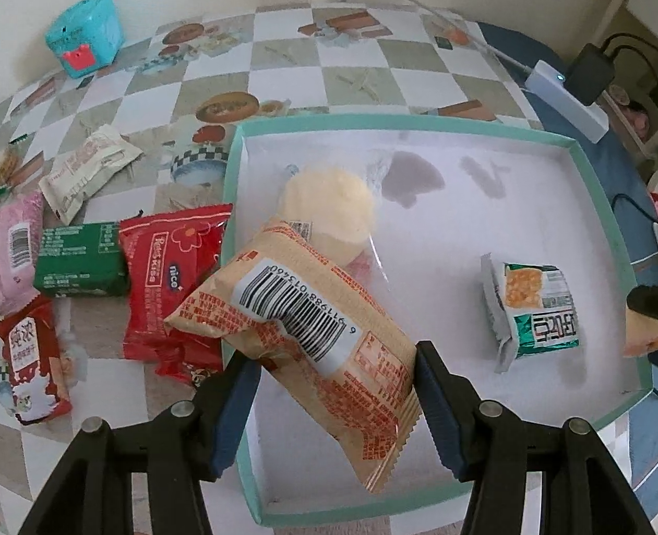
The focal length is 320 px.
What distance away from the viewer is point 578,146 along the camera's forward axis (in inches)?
8.19

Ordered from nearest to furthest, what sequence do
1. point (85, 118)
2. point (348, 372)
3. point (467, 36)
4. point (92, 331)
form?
point (348, 372), point (92, 331), point (85, 118), point (467, 36)

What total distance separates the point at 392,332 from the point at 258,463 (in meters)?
0.107

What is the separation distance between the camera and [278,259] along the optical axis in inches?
3.95

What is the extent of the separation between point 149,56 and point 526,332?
0.432 m

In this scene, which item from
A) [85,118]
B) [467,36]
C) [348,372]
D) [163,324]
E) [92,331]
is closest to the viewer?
[348,372]

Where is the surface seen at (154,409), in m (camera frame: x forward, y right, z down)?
(0.153, -0.101, 0.082)

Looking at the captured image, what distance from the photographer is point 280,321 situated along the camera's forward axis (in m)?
0.092

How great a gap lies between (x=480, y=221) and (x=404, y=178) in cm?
6.1

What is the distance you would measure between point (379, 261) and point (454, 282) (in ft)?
0.162

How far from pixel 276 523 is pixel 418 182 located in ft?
0.724

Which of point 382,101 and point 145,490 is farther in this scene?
point 382,101

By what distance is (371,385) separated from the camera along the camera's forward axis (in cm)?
9.6

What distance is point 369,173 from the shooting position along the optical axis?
0.210m

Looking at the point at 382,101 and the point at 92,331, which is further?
the point at 382,101

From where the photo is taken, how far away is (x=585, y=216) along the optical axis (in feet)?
0.704

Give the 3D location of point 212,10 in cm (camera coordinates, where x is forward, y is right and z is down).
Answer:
(28.7, -14.9, -32.4)

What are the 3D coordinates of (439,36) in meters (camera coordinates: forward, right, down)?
(0.292, 0.131, -0.275)

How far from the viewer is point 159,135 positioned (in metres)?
0.219

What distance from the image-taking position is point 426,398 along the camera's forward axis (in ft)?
0.308

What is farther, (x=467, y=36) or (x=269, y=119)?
(x=467, y=36)

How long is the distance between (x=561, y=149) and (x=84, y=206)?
41.1cm

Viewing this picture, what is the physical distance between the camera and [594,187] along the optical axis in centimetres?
20.1
